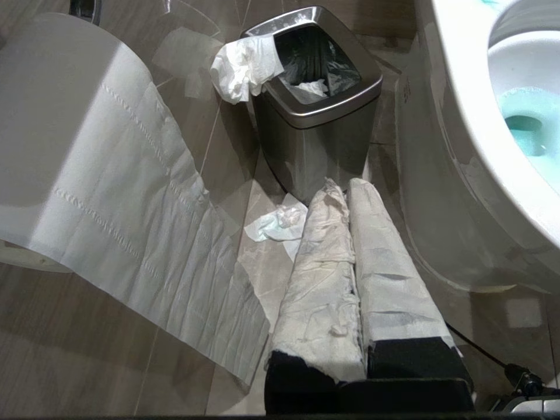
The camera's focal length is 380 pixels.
The distance of the toilet-paper roll seen at (51, 115) from the bowl seen at (460, 115) is about 37 centimetres.
Measured from the camera, the closer of the bowl seen at (460, 115) and pixel (522, 100) is the bowl seen at (460, 115).
The picture puts the toilet-paper roll seen at (51, 115) at a depth of 16 centimetres.
The distance from the camera to pixel (116, 222) is 19 centimetres.
In the comparison between pixel (314, 150) and pixel (178, 366), the closer to the camera is pixel (178, 366).
